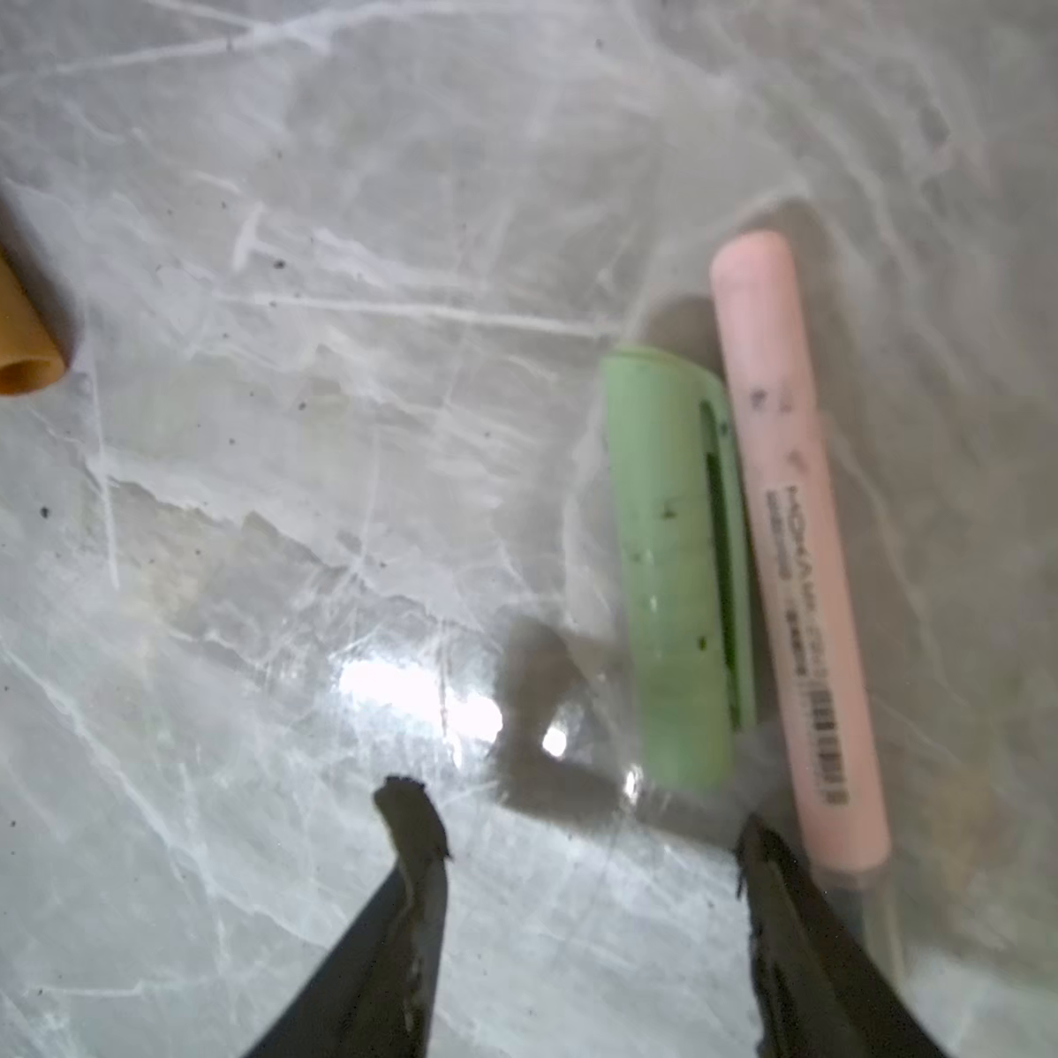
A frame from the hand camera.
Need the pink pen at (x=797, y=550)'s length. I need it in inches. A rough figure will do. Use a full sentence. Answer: A ruler laid along the pink pen at (x=797, y=550) would read about 3 in.
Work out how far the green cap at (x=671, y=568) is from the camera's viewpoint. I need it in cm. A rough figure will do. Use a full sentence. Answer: The range from the camera to the green cap at (x=671, y=568) is 8 cm.
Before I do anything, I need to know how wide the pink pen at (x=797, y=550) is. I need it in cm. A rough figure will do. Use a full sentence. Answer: From the image, the width of the pink pen at (x=797, y=550) is estimated at 1 cm.
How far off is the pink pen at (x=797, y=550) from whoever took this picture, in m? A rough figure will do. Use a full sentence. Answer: The z-distance from the camera to the pink pen at (x=797, y=550) is 0.08 m.
